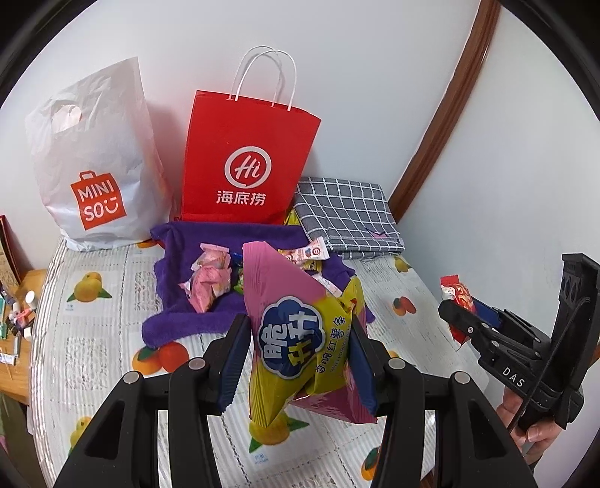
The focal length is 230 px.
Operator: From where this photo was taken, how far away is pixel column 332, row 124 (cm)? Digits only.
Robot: 48.5
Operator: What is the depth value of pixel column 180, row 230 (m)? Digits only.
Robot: 0.392
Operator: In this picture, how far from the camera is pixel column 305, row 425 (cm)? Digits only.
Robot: 24.5
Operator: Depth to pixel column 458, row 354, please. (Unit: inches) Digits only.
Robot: 16.3
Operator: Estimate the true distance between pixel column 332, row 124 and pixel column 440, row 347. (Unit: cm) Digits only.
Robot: 57.7
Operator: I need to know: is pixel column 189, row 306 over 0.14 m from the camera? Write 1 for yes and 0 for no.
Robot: 1
